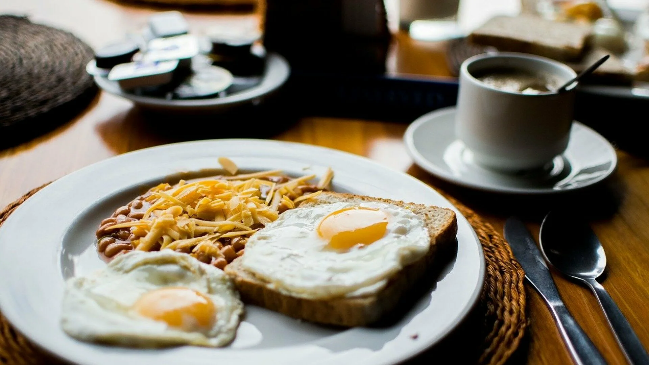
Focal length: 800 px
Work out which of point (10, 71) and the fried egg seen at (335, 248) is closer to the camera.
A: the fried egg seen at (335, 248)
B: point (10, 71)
A
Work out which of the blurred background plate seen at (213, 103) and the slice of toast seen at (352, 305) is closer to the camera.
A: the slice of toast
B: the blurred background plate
A
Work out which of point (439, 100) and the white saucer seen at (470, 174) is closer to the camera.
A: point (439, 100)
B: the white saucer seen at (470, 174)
B
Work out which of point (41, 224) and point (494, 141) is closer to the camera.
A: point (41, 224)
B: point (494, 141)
A
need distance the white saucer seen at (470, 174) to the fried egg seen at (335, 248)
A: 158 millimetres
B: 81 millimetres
A
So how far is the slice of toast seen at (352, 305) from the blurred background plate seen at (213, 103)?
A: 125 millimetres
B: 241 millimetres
B
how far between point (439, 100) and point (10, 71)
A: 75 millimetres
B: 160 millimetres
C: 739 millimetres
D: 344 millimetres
D
